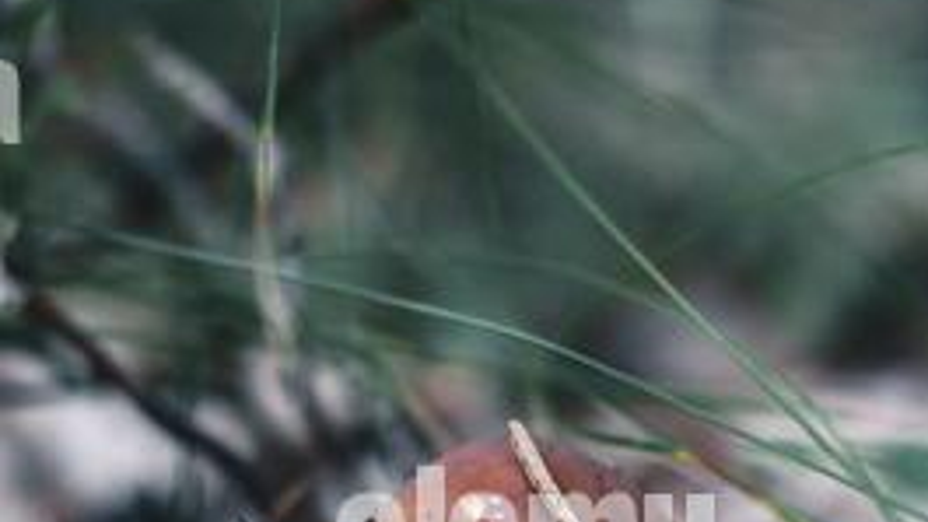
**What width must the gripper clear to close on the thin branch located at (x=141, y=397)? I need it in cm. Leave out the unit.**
0.3

